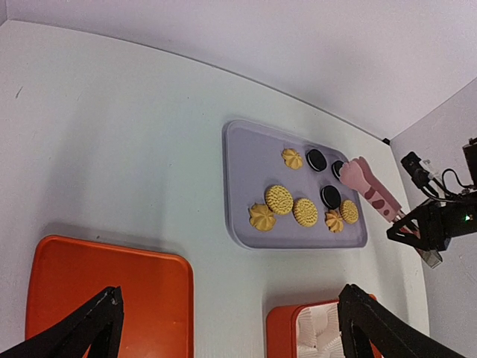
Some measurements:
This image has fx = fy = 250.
Q1. Would a straight-line move of 50cm from the gripper's fingertips be too short to reach the orange lid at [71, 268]?
A1. no

Q2. Which side is the lilac tray at [254, 164] on compared to the orange lid in the image, right or left?
A2. right

Q3. Seen from the camera, does the orange lid have to move closer or farther to get over to the lilac tray at [254, 164]?
A3. farther

Q4. in the picture, is the lilac tray at [254, 164] down or up relative to the orange lid?
A4. up

